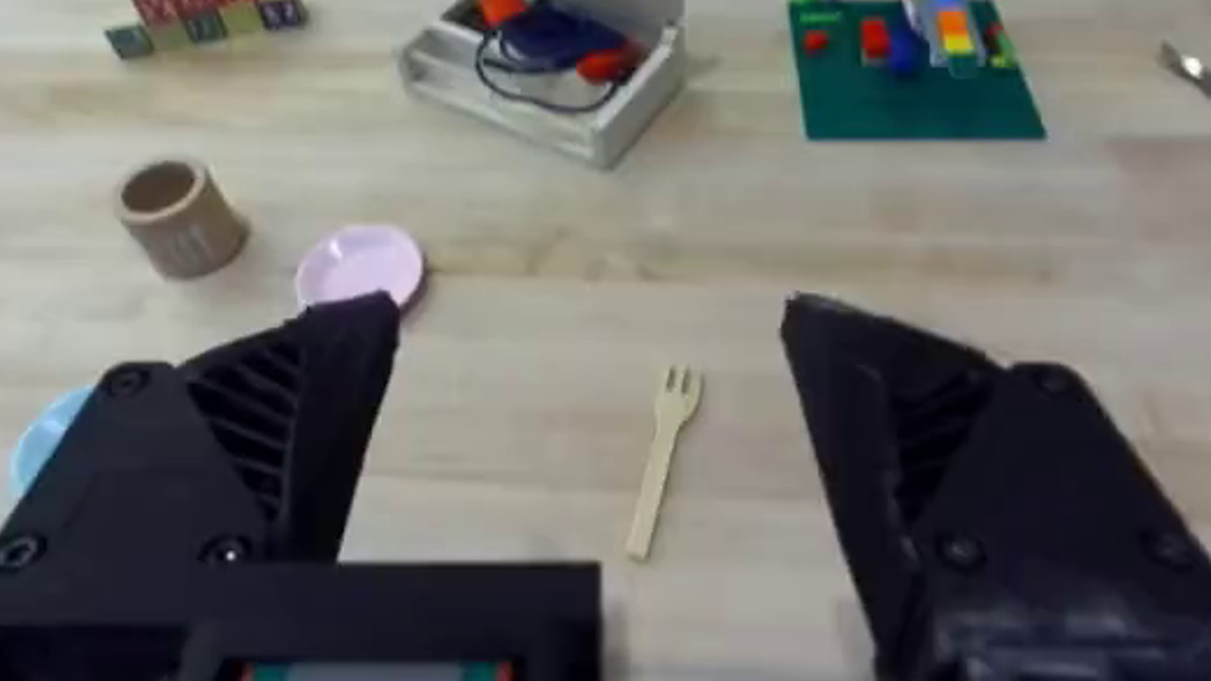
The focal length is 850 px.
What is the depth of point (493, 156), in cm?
60.1
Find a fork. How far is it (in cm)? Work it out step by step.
Location: (677, 400)
Edge pixels: (626, 551), (687, 368)
Size in pixels = √((687 − 626)² + (551 − 368)²) = 193 px
True size ≈ 10.7 cm
Depth = focal length × true size / size in pixels = 850 × 10.7 / 193 = 47.1 cm
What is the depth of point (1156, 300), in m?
0.492
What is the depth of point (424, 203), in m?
0.577
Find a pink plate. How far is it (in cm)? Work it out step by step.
Location: (361, 261)
Edge pixels: (298, 265), (424, 267)
Size in pixels = √((424 − 298)² + (267 − 265)²) = 126 px
True size ≈ 8.0 cm
Depth = focal length × true size / size in pixels = 850 × 8.0 / 126 = 54.0 cm
